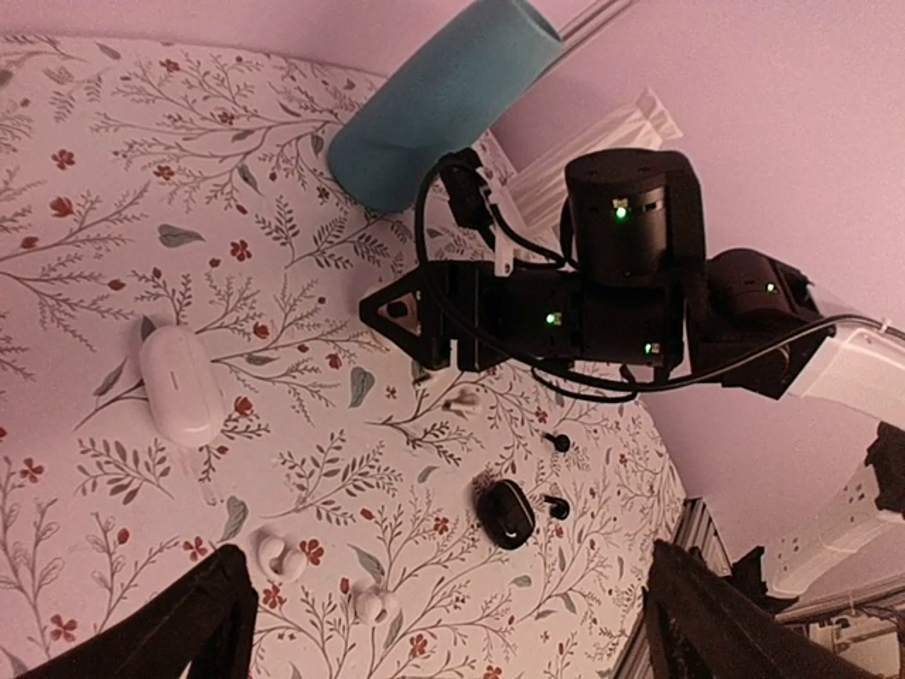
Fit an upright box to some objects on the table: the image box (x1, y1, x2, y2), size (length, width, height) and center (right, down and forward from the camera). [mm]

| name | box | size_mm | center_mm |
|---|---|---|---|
| black computer mouse | [477, 480, 536, 550] | [52, 33, 24] | [39, 136, 354] |

